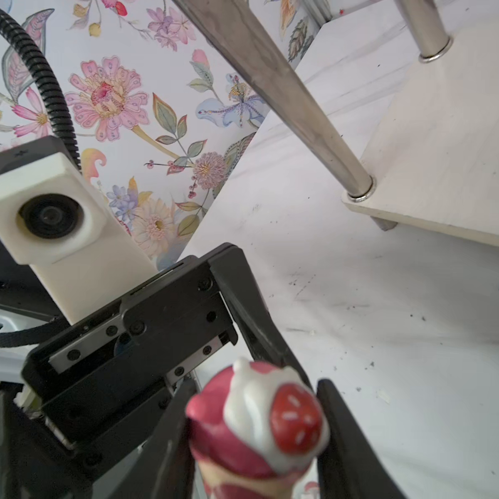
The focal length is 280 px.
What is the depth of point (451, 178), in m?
0.22
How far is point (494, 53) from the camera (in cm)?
24.0
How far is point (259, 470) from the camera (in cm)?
6.2
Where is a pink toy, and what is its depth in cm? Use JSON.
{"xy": [259, 432], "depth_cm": 6.2}
